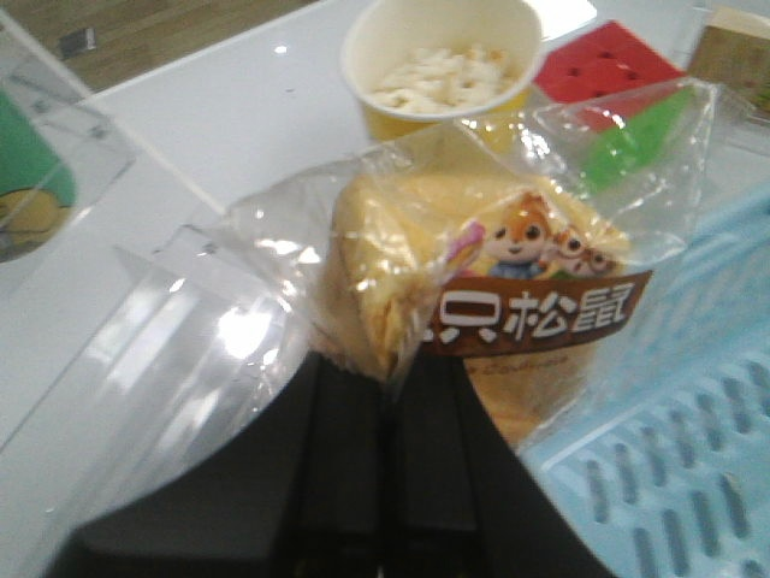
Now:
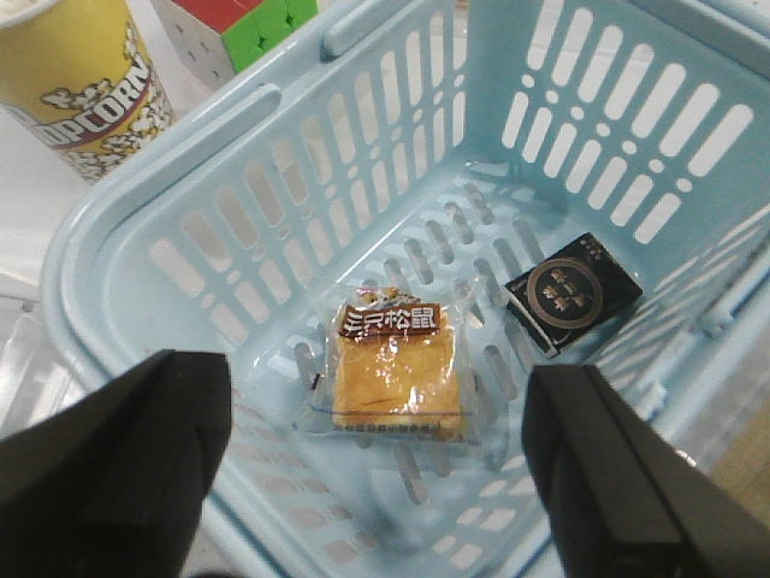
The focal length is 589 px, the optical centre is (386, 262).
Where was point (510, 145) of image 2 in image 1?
out of view
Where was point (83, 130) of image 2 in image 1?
hidden
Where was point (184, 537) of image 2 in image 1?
on the gripper
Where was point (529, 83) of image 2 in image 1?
out of view
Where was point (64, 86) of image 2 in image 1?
hidden
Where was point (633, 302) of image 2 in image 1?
out of view
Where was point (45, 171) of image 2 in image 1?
hidden
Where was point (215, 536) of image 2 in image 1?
out of view
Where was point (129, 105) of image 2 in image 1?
hidden
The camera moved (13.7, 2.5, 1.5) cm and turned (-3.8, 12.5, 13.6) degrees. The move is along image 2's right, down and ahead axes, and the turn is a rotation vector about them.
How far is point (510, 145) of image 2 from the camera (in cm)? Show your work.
Match in image 1: out of view, so can't triangulate
Depth ≈ 43.2 cm
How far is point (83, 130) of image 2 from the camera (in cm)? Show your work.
Match in image 1: hidden, so can't triangulate
Depth ≈ 38.8 cm
